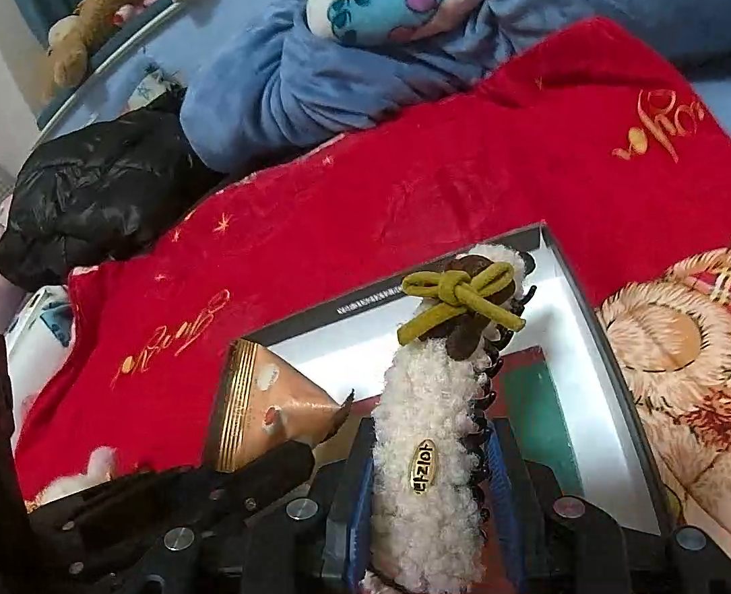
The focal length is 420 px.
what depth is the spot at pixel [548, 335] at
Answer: around 0.19 meters
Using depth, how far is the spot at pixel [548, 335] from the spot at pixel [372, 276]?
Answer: around 0.15 meters
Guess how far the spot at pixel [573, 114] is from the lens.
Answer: around 0.29 meters
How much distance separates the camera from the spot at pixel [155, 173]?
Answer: around 0.66 meters
